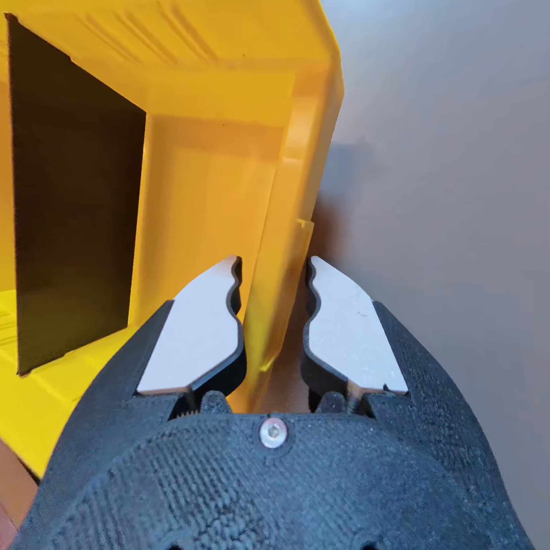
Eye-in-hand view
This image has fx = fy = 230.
I'd like the distance from the camera to pixel (137, 144). Use centimeters. A rough figure will do. Format: JSON
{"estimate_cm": 17}

Which one is deeper in the image, pixel (113, 375) or pixel (451, 96)? Format: JSON
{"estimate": "pixel (451, 96)"}

What's the camera's distance to pixel (307, 194)? Use centimeters. A rough figure will do. Format: JSON
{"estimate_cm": 10}

